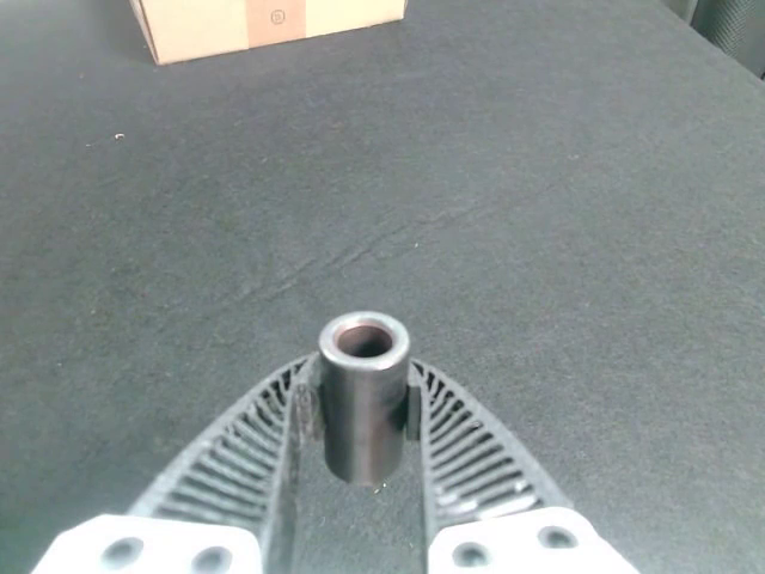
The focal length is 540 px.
For the dark sleeve at pixel [361, 420], the width is 1.9 centimetres.
The true length of the dark sleeve at pixel [361, 420], not its pixel size, is 4.3 centimetres.
